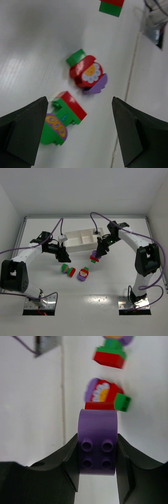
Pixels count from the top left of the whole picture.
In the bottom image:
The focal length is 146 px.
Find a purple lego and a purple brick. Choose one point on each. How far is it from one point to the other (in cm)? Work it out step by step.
Purple lego: at (97, 441), depth ≈ 11.6 cm
Purple brick: at (97, 432), depth ≈ 11.6 cm
Gap across the image ≈ 0.8 cm
Depth gap = 11.6 - 11.6 = 0.0 cm
Straight-line distance = sqrt(gap across the image^2 + depth gap^2) = sqrt(0.8^2 + 0.0^2) = 0.8 cm
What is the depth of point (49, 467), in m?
0.066
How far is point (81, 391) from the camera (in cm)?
37.4
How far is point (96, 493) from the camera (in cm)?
32.8
